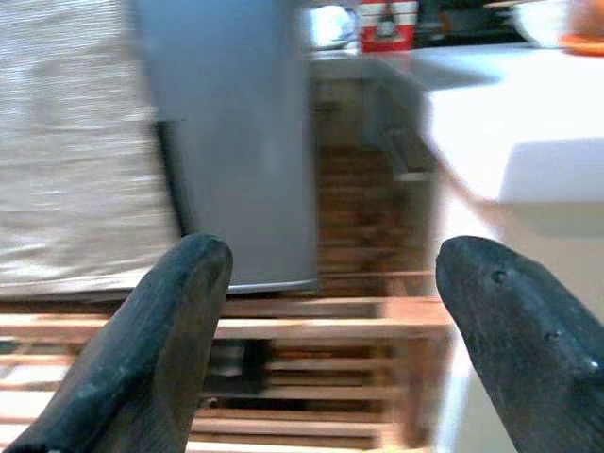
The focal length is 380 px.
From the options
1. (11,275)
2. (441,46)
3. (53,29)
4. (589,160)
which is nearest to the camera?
(589,160)

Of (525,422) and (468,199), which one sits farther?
(468,199)

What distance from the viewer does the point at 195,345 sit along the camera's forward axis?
0.076 m

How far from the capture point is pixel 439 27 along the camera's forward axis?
0.910 metres

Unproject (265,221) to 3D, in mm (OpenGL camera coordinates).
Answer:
(-28, 0, -290)

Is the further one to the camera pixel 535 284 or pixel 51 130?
pixel 51 130

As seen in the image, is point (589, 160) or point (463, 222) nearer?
point (589, 160)

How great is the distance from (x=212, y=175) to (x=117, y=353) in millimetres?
223

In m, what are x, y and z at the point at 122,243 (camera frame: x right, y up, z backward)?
(-0.142, -0.018, -0.299)

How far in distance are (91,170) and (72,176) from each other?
1.6 cm

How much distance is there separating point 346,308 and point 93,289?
0.713 feet

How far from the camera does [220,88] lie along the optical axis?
24.4 cm

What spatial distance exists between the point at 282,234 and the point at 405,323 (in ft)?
0.390

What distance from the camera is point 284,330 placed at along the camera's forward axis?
0.316m

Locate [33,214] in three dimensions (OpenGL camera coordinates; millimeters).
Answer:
(-209, 5, -295)

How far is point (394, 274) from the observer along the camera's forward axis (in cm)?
36.8

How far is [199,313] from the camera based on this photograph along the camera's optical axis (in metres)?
0.078

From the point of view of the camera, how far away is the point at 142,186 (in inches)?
10.82

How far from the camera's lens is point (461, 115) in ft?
0.786

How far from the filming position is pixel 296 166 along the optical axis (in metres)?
0.271

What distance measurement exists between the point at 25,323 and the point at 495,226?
38.5cm

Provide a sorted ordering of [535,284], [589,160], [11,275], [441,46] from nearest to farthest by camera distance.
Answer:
1. [535,284]
2. [589,160]
3. [11,275]
4. [441,46]
